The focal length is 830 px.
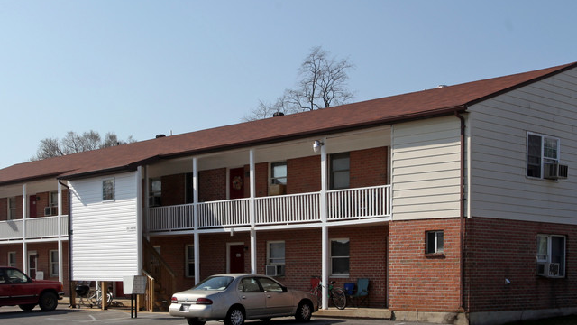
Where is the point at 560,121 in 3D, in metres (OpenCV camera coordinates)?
(7.80, -1.17, 23.86)

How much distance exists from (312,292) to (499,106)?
8.60 meters

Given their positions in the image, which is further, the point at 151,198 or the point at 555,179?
the point at 151,198

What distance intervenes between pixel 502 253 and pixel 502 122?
11.3 feet

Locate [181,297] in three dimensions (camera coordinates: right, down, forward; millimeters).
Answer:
(-2730, 3446, 20940)

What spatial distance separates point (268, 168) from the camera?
29.2 metres

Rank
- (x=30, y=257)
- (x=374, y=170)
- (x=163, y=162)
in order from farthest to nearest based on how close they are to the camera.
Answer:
(x=30, y=257), (x=163, y=162), (x=374, y=170)

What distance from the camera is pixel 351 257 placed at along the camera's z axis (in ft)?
83.7

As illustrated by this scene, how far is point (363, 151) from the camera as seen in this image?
84.9ft

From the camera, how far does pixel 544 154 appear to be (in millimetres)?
23319

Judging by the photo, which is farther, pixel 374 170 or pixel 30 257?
pixel 30 257

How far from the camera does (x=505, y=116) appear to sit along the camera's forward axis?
72.5 feet

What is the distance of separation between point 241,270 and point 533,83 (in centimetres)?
1257

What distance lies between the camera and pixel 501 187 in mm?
21791

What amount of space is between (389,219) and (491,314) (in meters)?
3.71

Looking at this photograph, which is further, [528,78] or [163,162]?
[163,162]

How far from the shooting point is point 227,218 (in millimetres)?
27720

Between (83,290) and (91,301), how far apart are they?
0.57m

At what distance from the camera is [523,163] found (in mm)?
22595

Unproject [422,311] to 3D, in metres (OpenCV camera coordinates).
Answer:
(3.48, 3.86, 21.33)

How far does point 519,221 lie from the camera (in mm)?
22343

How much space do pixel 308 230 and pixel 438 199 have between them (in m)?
6.63

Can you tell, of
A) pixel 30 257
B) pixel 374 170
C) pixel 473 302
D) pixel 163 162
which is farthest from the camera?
pixel 30 257
